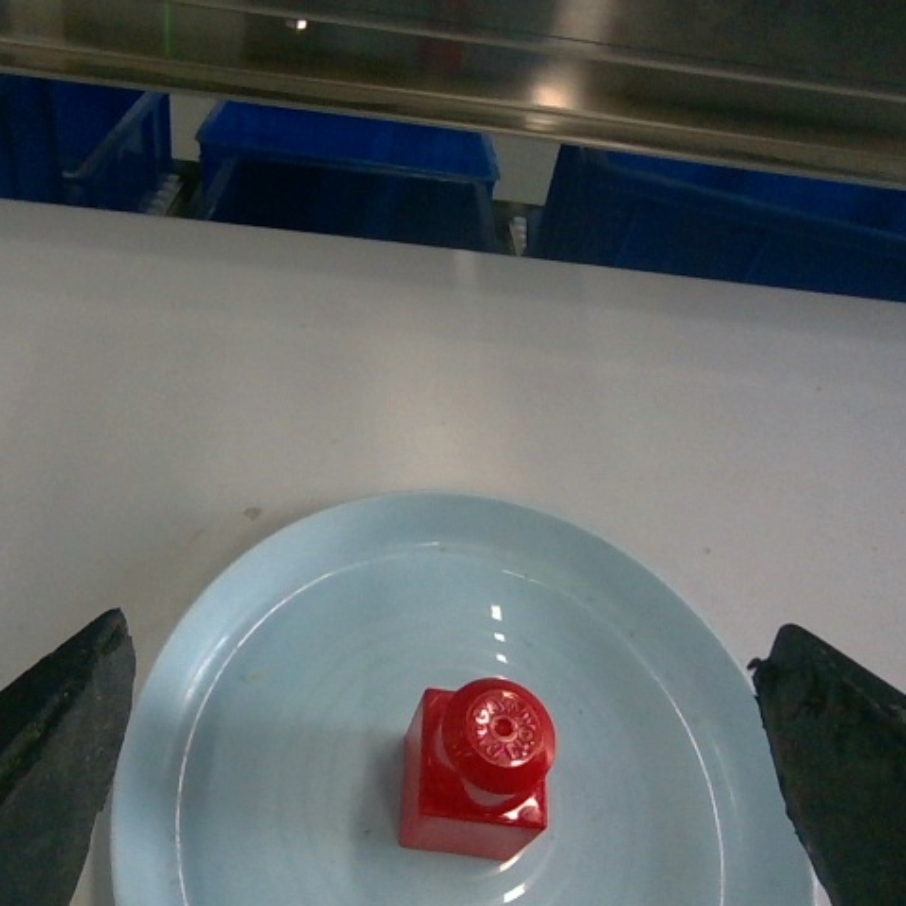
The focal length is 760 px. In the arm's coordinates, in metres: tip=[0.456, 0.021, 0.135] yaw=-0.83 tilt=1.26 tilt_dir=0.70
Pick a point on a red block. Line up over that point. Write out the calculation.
Red block: pixel (486, 774)
Where the gripper would land: (362, 875)
Gap right in the image ≈ 0.022 m
Gap up in the image ≈ 0.008 m
Image right, in the arm's axes = (cos(yaw), sin(yaw)) = (cos(-0.83), sin(-0.83)) = (0.675, -0.738)
Image up, in the arm's axes = (-sin(yaw), cos(yaw)) = (0.738, 0.675)
Move = gap right · image right + gap up · image up = 0.022 · (0.675, -0.738) + 0.008 · (0.738, 0.675) = (0.021, -0.011) m
Goal = tip + move = (0.456, 0.021) + (0.021, -0.011) = (0.477, 0.010) m
Length of the move = √(0.021² + (-0.011)²) = 0.024 m
Lined up before the move (within 0.02 m)? 0.024 ≥ 0.02, so no
